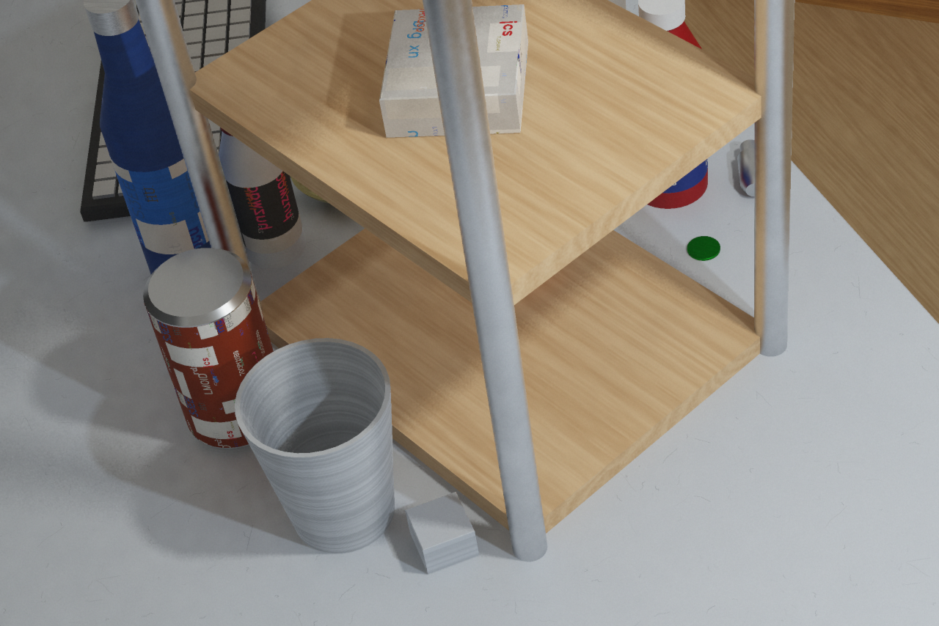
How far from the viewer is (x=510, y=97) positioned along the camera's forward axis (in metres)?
0.964

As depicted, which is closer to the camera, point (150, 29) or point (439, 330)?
point (150, 29)

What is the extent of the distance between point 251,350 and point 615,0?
0.396 m

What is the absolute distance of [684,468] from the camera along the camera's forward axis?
1077 millimetres

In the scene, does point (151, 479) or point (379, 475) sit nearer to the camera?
point (379, 475)

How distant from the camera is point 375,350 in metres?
1.153

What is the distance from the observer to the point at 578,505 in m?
1.065

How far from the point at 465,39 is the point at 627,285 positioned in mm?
425

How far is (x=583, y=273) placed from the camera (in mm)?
1179

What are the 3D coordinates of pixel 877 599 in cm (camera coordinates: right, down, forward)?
(22.9, 16.2, 99.7)

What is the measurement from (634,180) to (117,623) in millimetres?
403

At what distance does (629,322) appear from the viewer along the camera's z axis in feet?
3.754

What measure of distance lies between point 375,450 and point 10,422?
299 millimetres

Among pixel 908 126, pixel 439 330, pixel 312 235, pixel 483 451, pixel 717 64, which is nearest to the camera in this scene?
pixel 717 64

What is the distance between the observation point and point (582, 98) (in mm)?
997

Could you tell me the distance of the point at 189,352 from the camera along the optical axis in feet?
3.475

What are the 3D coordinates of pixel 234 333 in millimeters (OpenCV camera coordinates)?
(-141, 13, 1058)
